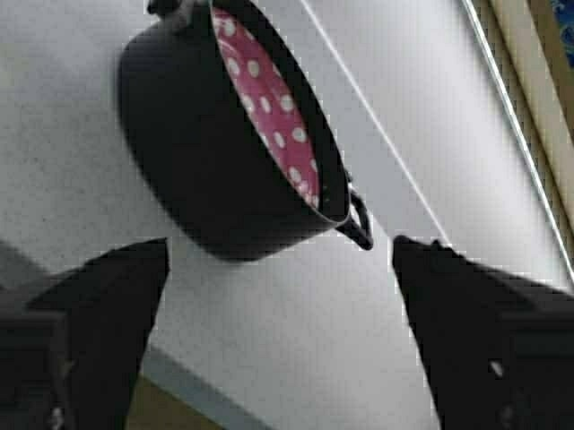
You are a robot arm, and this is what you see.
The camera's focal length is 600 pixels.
Which object lies further away from the lens, the spot at pixel (126,231) or the spot at pixel (155,154)?
=> the spot at pixel (155,154)
From the camera, how far is the spot at pixel (196,196)? (in centimetres)
=> 40.4 cm
Say how far the spot at pixel (138,42) is from the spot at pixel (181,184). (in centimetres)
=> 11.7 cm
Quick one: depth of the spot at pixel (181,184)? (in centimetres)
=> 40.1 cm
